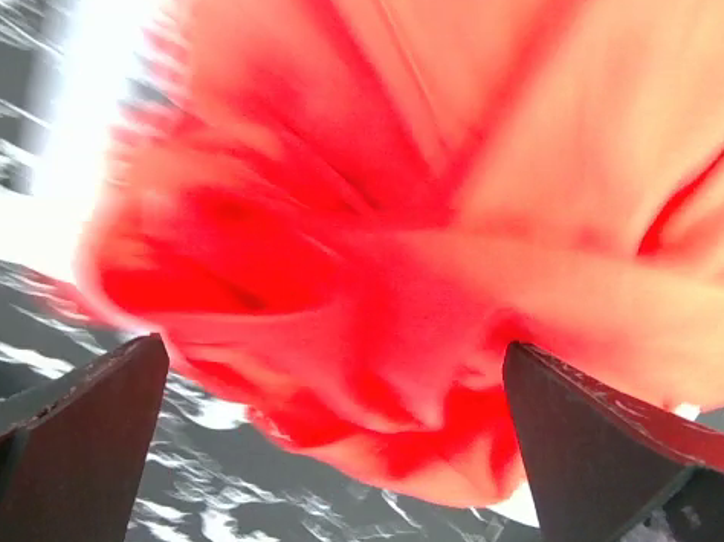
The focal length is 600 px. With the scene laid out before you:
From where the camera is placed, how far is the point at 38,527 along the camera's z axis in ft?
0.28

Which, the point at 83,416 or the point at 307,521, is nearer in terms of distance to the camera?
the point at 83,416

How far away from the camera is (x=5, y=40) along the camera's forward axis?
35.9 centimetres

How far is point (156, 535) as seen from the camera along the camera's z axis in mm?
396

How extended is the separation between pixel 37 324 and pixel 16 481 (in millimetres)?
351

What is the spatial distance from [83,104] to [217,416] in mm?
209

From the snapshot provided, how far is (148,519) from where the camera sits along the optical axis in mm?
395

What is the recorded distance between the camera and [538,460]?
12.7 cm

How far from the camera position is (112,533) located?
4.50 inches

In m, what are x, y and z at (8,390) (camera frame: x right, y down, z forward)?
(-0.245, 0.083, 0.400)

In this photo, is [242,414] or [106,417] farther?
[242,414]

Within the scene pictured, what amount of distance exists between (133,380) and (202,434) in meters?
0.27

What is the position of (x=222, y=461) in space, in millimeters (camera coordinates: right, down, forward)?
(-90, 123, 377)

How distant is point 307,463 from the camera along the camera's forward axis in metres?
0.37

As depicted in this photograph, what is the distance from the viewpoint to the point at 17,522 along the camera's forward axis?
8.0 centimetres

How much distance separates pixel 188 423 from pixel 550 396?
30.7 cm

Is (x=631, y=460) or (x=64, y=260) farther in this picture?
(x=64, y=260)

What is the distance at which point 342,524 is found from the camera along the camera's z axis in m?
0.37

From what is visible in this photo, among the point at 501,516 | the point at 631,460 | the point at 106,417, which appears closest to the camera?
the point at 631,460

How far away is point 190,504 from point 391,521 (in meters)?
0.13

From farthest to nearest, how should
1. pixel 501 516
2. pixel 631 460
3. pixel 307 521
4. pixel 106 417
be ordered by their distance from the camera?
pixel 307 521 > pixel 501 516 > pixel 106 417 > pixel 631 460

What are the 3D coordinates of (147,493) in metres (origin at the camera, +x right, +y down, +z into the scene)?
(-0.144, 0.150, 0.392)

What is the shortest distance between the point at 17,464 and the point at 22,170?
349mm
